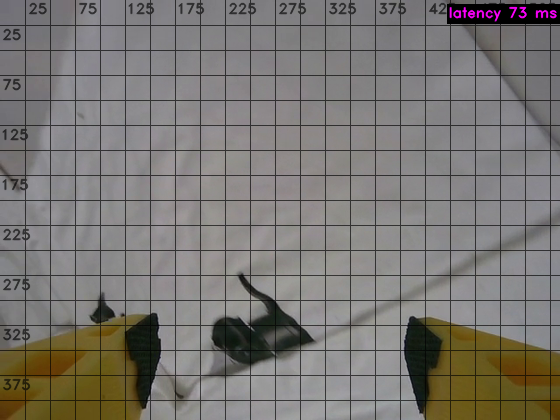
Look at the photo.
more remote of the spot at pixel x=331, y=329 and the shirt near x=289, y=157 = spot at pixel x=331, y=329
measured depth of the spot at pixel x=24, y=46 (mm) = 265
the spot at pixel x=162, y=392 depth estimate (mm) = 409
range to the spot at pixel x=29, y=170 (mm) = 333
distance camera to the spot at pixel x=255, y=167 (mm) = 225
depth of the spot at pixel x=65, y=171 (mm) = 310
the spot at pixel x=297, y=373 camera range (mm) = 295
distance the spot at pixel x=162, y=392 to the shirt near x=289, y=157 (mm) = 350
